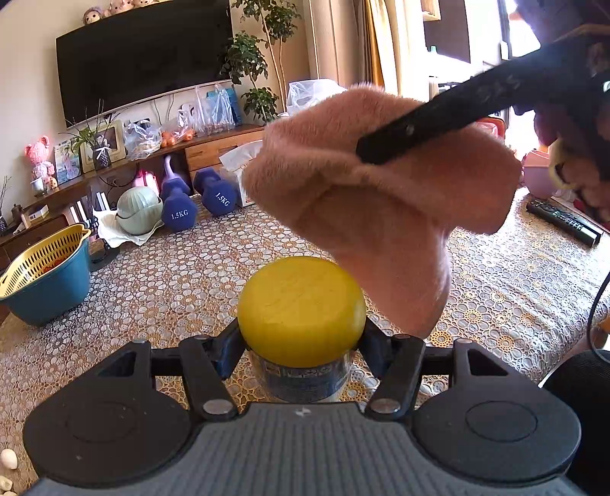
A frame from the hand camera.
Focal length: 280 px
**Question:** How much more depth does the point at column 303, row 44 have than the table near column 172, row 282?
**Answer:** 47.7 inches more distance.

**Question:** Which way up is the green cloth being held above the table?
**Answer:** The cloth held above the table is pink, not green, and it hangs down in loose folds.

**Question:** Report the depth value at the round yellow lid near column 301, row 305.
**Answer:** The depth is 4.5 inches.

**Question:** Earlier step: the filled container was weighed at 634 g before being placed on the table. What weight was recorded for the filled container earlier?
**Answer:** The filled container was recorded at 634 g.

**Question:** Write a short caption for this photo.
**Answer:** Gripper at work in a living room

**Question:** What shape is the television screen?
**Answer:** The television screen is rectangular.

